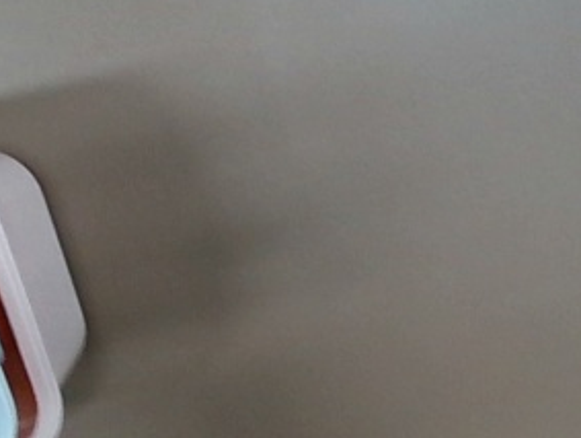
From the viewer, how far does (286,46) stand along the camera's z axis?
601 mm

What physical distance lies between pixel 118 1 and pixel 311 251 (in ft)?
0.794

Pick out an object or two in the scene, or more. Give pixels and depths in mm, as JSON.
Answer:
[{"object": "rounded-rectangular translucent pink plastic box", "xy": [35, 295], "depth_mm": 552}]

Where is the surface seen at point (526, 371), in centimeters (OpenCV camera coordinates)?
(19.8, 12.7, 65.3)

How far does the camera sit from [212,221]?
2.119 ft

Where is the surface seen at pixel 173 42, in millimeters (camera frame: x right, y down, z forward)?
(-88, -133, 609)

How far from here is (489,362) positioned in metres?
0.654

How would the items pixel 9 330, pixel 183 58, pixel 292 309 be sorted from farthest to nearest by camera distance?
1. pixel 292 309
2. pixel 183 58
3. pixel 9 330

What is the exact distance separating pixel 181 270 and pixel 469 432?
0.926 ft

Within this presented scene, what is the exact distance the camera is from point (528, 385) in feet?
2.153

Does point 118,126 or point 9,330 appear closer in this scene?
point 9,330

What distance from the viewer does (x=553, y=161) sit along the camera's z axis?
1.976ft

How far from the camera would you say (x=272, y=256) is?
649 mm

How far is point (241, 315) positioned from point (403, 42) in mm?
257

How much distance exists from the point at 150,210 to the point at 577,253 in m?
0.343

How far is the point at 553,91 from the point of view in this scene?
0.588 m

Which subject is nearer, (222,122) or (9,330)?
(9,330)

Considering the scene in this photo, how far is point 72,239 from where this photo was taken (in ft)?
2.175
